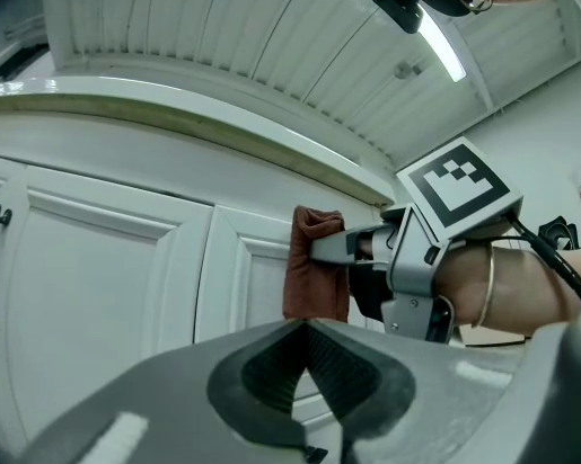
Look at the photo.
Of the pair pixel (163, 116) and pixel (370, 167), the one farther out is pixel (370, 167).
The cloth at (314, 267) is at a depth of nineteen centimetres.
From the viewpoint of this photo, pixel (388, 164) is two hundred fifty-five centimetres away.
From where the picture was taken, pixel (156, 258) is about fifteen centimetres away.
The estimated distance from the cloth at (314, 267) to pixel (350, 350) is twelve centimetres.
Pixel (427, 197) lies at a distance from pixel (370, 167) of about two hundred sixty-nine centimetres.
